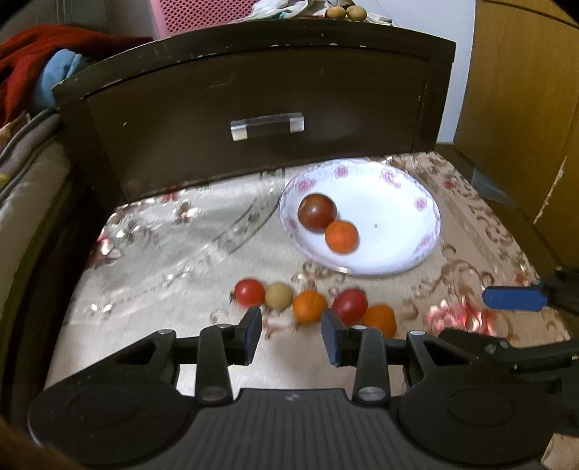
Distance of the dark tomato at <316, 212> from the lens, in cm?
27.0
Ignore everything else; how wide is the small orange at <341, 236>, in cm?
3.4
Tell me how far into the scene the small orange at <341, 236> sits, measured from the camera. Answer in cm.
25.7
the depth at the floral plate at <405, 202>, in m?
0.306
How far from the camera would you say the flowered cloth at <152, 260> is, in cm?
28.6
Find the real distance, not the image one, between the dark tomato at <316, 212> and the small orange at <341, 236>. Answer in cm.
3.6
